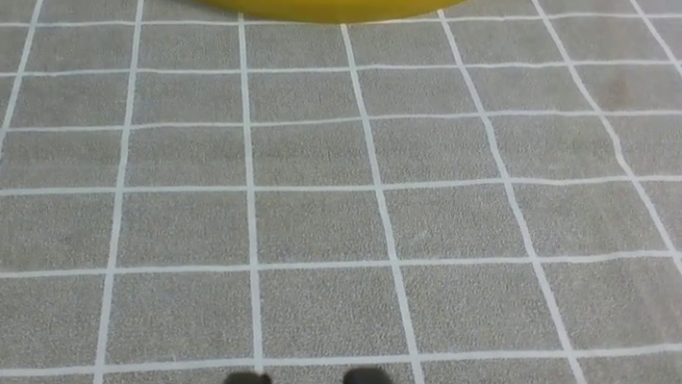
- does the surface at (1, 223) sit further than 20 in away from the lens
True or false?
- false
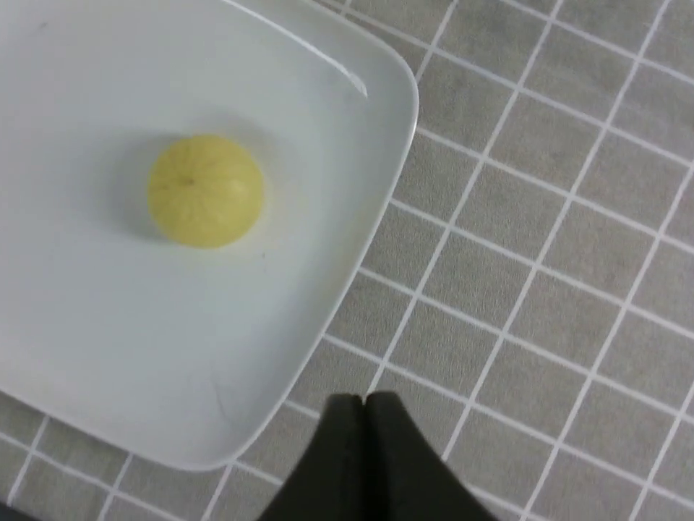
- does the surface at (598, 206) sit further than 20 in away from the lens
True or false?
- false
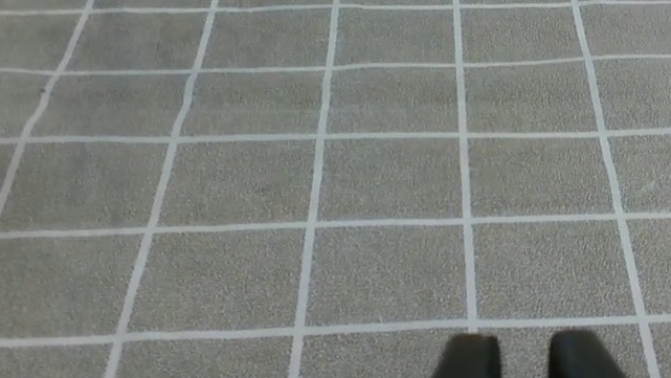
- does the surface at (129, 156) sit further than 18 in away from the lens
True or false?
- false
